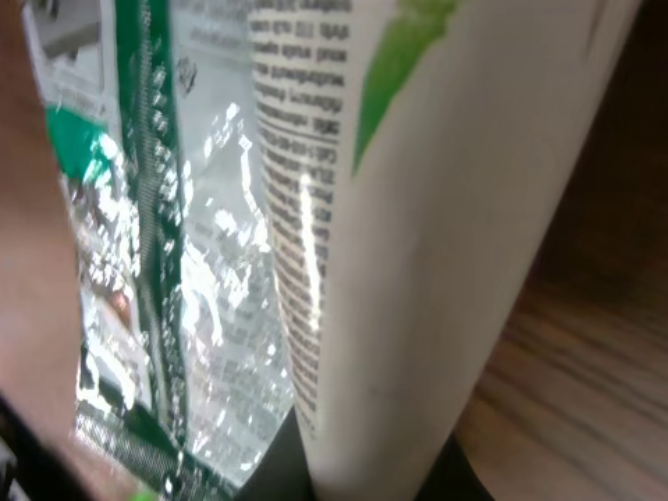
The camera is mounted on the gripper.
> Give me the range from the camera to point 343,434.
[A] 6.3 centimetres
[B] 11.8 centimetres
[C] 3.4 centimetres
A
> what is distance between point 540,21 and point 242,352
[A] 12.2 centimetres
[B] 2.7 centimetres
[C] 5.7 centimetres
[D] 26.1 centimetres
A
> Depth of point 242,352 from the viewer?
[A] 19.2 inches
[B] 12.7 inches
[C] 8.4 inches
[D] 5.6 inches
D
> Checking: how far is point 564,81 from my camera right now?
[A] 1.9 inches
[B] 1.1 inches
A
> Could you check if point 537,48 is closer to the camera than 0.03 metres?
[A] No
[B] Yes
A
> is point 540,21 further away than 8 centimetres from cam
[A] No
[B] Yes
A
